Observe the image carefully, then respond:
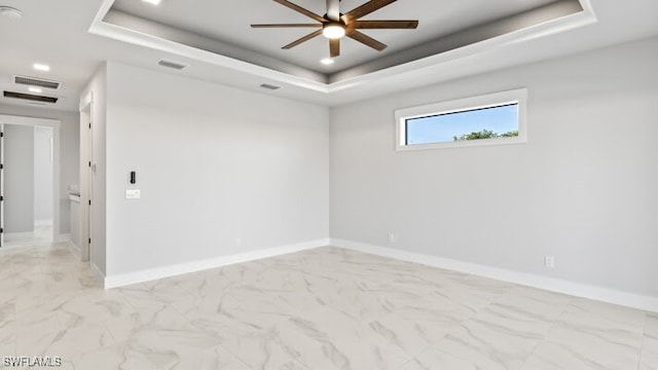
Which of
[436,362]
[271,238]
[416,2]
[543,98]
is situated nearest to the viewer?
[436,362]

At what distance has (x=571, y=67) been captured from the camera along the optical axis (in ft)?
13.3

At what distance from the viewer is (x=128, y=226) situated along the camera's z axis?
14.5 feet

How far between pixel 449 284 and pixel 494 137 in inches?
81.4

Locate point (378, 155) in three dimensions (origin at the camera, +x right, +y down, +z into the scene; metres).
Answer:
(0.87, -0.51, 6.14)

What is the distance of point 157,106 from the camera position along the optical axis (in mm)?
4645

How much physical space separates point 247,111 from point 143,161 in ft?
5.85

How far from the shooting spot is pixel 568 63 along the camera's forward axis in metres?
4.07

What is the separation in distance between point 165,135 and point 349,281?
3134 millimetres

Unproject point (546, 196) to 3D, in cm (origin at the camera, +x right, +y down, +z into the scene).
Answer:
(264, 14, 425)

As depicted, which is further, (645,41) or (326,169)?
(326,169)

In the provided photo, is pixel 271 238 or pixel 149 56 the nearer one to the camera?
pixel 149 56

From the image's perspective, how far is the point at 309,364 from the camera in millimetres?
2504

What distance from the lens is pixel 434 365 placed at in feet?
8.18

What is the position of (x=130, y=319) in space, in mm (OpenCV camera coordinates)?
(-1858, 1253, 3270)

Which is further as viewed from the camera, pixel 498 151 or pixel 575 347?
pixel 498 151

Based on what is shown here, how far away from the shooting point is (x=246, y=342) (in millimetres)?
2814

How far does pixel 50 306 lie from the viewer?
356 centimetres

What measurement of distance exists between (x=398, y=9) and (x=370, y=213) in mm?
3517

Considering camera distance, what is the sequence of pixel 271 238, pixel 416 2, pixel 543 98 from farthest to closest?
pixel 271 238, pixel 543 98, pixel 416 2

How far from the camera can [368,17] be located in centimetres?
386

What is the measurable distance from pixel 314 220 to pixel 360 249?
3.39 ft

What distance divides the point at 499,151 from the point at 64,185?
8.11 m
